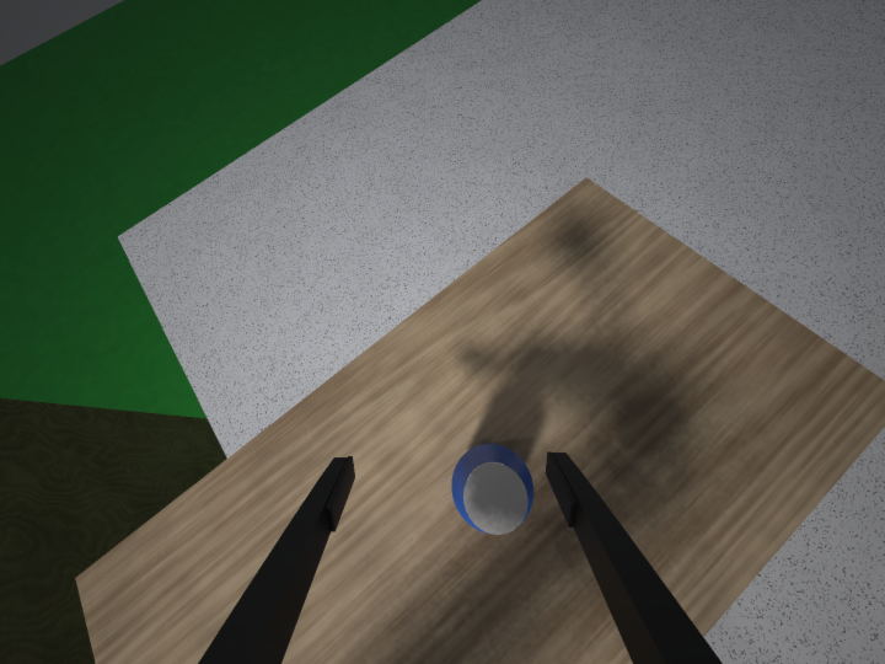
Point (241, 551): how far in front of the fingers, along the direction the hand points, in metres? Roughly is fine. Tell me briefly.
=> Along the tool axis, point (241, 551) sits beyond the tool tip by 0.09 m.
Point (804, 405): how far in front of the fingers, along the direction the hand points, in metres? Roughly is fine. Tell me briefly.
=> Along the tool axis, point (804, 405) sits beyond the tool tip by 0.12 m.
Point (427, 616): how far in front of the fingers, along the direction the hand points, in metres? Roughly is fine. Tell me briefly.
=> Along the tool axis, point (427, 616) sits beyond the tool tip by 0.05 m.
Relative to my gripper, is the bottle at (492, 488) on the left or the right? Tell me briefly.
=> Relative to my fingers, the bottle at (492, 488) is on my right.
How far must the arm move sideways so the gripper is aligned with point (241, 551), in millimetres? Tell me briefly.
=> In the left-right direction, point (241, 551) is displaced from the claw by 180 mm left.
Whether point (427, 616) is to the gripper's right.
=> No.
